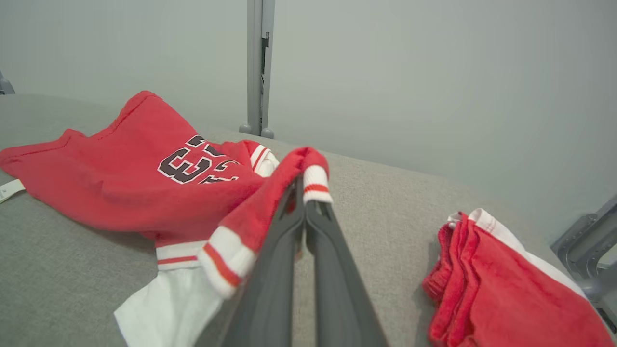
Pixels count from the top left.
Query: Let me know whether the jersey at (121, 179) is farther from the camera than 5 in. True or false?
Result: True
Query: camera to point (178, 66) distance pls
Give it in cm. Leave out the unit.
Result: 66.4
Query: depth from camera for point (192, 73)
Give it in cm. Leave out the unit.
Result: 66.6
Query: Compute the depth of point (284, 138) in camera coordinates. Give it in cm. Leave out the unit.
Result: 72.4
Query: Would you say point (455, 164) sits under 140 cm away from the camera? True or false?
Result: True
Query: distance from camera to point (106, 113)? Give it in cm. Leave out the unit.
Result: 43.4
